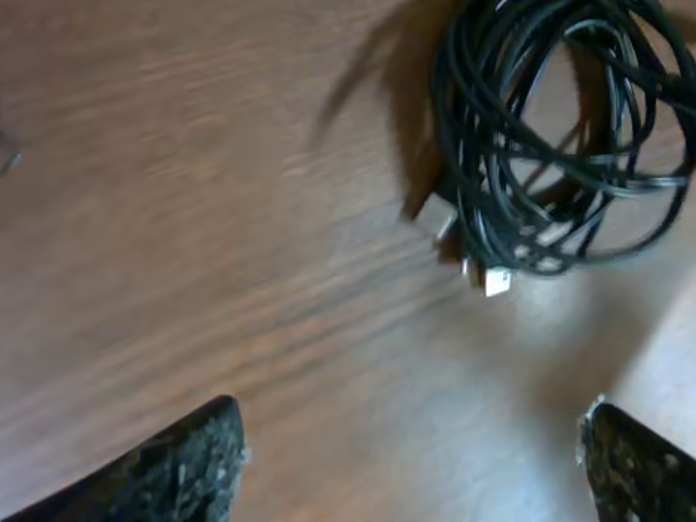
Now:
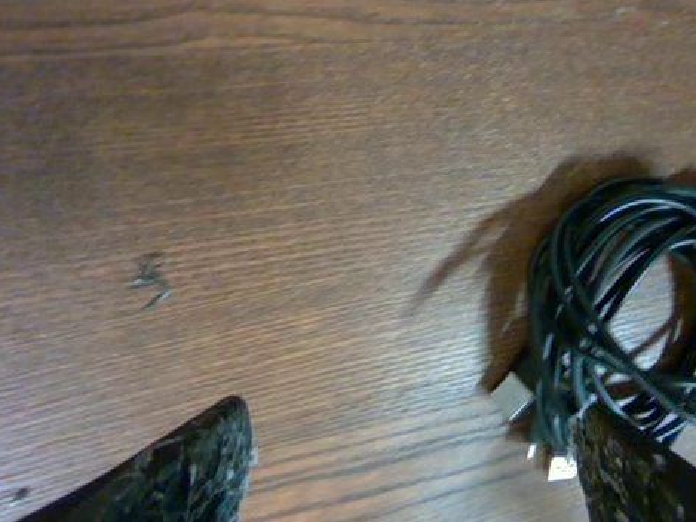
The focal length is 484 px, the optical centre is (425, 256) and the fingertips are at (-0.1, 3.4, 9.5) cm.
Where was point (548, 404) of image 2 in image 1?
[472, 214]
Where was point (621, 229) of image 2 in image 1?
[516, 19]
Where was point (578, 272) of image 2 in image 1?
[480, 68]
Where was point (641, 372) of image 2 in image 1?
[560, 156]
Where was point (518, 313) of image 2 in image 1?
[428, 135]
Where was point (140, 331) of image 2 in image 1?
[3, 204]
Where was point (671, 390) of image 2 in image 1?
[591, 169]
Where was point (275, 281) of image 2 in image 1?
[151, 126]
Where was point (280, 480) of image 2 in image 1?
[218, 343]
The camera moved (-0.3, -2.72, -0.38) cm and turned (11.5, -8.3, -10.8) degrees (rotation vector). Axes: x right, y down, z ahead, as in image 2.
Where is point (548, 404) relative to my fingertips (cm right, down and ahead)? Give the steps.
In image 1: (472, 214)
Lens distortion: small
Corrected for the turn = (472, 214) rotated by (-11.5, 8.3, 10.8) degrees = (543, 328)
Shift in y = 328 − 404 = -76 px
Pixels from centre = 328 − 256 = 72 px
Depth = (focal length × move down − pixels from centre × move ahead) / shift = (484 × (-2.72) − 72 × (-0.38)) / (-76) = (-1316.48 − (-27.36)) / (-76) = -1289.12 / (-76) = 17.0 cm
Right of the camera = (x − centre x) × depth / focal length = (548 − 425) × 17.0 / 484 = 4.3 cm
Down from the camera = (y − centre y) × depth / focal length = (404 − 256) × 17.0 / 484 = 5.2 cm
From the fingertips = (right, down, depth) − fingertips = (4.3, 5.2, 17.0) − (-0.1, 3.4, 9.5) = (4.4, 1.8, 7.5) cm
If I closed now, would that point be between the fingertips? no
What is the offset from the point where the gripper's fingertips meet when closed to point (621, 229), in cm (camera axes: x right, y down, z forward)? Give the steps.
In image 1: (516, 19)
Lens distortion: small
Corrected for the turn = (516, 19) rotated by (-11.5, 8.3, 10.8) degrees = (615, 149)
Shift in y = 149 − 229 = -80 px
Pixels from centre = 149 − 256 = -107 px
Depth = (focal length × move down − pixels from centre × move ahead) / shift = (484 × (-2.72) − (-107) × (-0.38)) / (-80) = (-1316.48 − 40.66) / (-80) = -1357.14 / (-80) = 17.0 cm
Right of the camera = (x − centre x) × depth / focal length = (621 − 425) × 17.0 / 484 = 6.9 cm
Down from the camera = (y − centre y) × depth / focal length = (229 − 256) × 17.0 / 484 = -0.9 cm
From the fingertips = (right, down, depth) − fingertips = (6.9, -0.9, 17.0) − (-0.1, 3.4, 9.5) = (7.0, -4.3, 7.5) cm
If I closed now, would that point be between the fingertips? no
